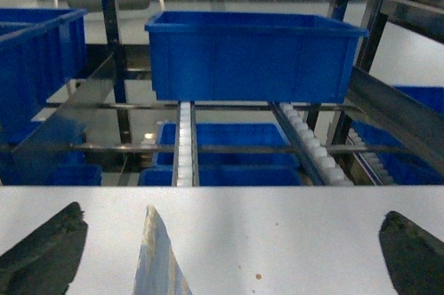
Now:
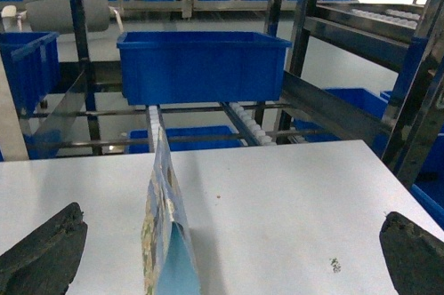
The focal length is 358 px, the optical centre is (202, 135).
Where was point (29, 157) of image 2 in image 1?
[2, 180]
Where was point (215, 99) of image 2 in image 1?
[264, 97]
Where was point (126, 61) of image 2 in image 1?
[156, 47]
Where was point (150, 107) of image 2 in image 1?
[183, 105]
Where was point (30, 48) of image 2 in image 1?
[42, 28]
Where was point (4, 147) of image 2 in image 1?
out of view
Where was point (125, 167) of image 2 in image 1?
[126, 208]
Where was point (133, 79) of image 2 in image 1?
[164, 69]
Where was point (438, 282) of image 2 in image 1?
on the gripper
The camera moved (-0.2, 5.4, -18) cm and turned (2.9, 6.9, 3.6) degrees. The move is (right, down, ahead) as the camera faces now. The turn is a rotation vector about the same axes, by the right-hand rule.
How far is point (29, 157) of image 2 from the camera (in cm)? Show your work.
In image 1: (2, 180)
Lens distortion: small
With the camera's turn undone = (2, 180) rotated by (-2.9, -6.9, -3.6) degrees = (-57, 218)
Parallax in x = -57 - 29 = -86 px
Pixels from centre = -57 - 202 = -259 px
Depth = (focal length * move right - pixels from centre * move ahead) / parallax = (358 * (-0.2) - (-259) * (-18)) / (-86) = (-71.6 - 4662) / (-86) = -4733.6 / (-86) = 55.0 cm
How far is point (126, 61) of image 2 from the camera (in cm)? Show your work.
In image 1: (156, 47)
Lens distortion: small
With the camera's turn undone = (156, 47) rotated by (-2.9, -6.9, -3.6) degrees = (107, 69)
Parallax in x = 107 - 126 = -19 px
Pixels from centre = 107 - 202 = -95 px
Depth = (focal length * move right - pixels from centre * move ahead) / parallax = (358 * (-0.2) - (-95) * (-18)) / (-19) = (-71.6 - 1710) / (-19) = -1781.6 / (-19) = 93.8 cm
